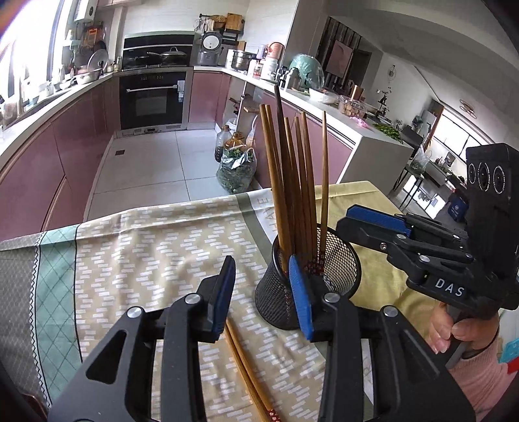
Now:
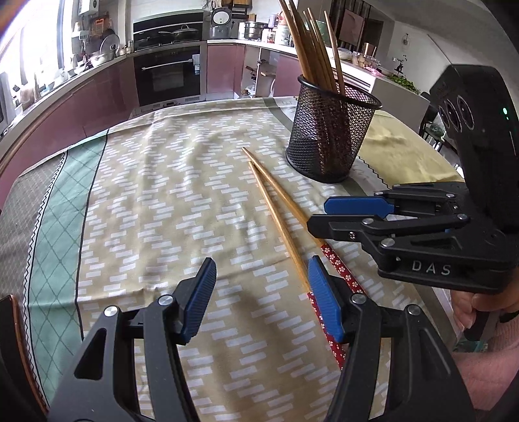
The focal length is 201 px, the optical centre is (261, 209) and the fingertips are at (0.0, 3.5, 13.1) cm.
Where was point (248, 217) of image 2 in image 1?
[220, 375]
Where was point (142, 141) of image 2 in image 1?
[112, 263]
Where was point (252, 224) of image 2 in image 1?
[224, 380]
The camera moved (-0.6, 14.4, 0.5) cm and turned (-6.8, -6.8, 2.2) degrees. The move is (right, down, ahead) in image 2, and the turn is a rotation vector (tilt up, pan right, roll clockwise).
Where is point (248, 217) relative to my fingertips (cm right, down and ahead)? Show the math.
Same point in image 1: (220, 375)
Lens distortion: too large to triangulate
Depth ≈ 16.6 cm
Right of the camera = (x − centre x) × depth / focal length = (248 − 261) × 16.6 / 201 = -1.1 cm
Down from the camera = (y − centre y) × depth / focal length = (217 − 209) × 16.6 / 201 = 0.7 cm
Offset = (right, down, depth) − fingertips = (-1.1, 0.7, 16.6) − (0.0, 3.5, 13.1) = (-1.1, -2.8, 3.5) cm
Between the fingers? no
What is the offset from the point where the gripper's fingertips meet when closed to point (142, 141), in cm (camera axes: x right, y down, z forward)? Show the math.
Same point in image 1: (112, 263)
Lens distortion: too large to triangulate
Depth ≈ 22.4 cm
Right of the camera ≈ -16.1 cm
Down from the camera ≈ -9.2 cm
Offset = (right, down, depth) − fingertips = (-16.1, -9.2, 22.4) − (0.0, 3.5, 13.1) = (-16.1, -12.7, 9.3) cm
Between the fingers? no
